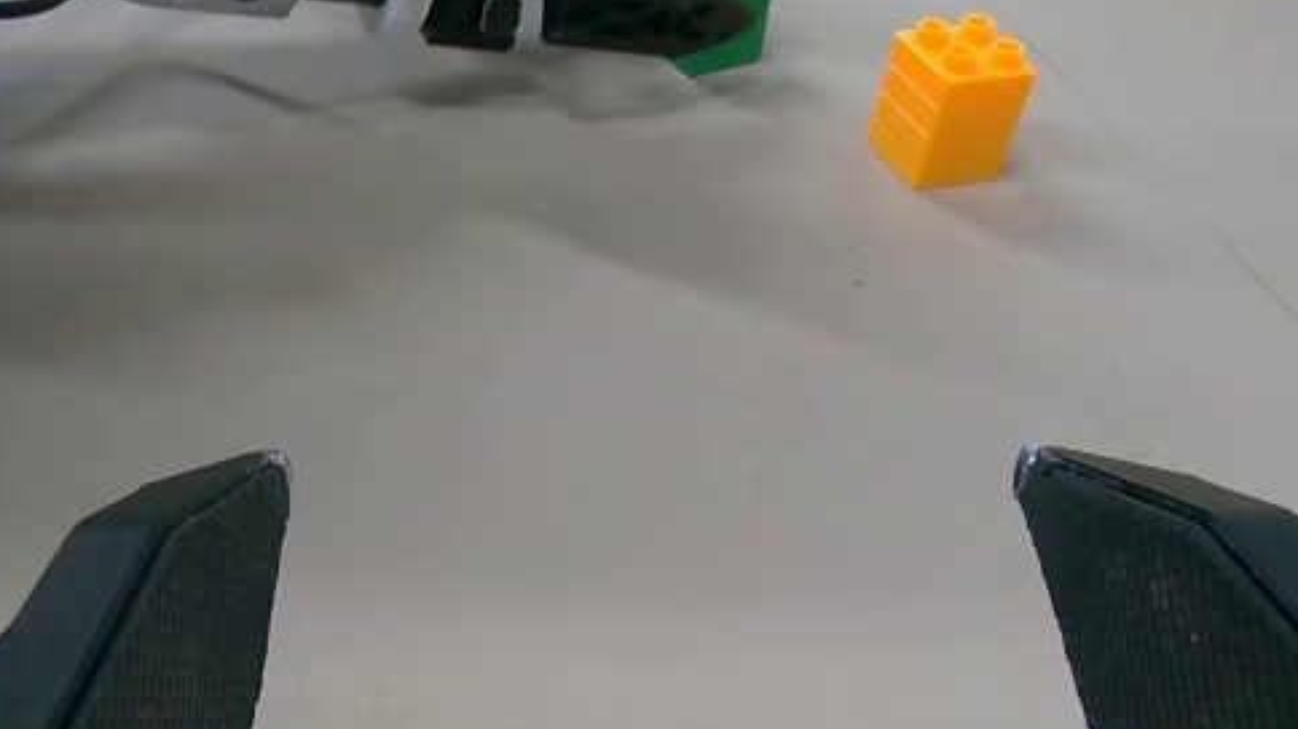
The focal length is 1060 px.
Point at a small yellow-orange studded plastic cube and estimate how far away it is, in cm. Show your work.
Pixel: (958, 81)
Endpoints: (919, 185), (983, 14)
Apparent size = sqrt((983 - 919)^2 + (185 - 14)^2) = 183 px
Actual size: about 5.7 cm
Depth = focal length * actual size / apparent size = 1060 * 5.7 / 183 = 33.0 cm
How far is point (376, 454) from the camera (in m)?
0.235
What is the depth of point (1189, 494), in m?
0.081
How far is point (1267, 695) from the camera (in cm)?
6.8
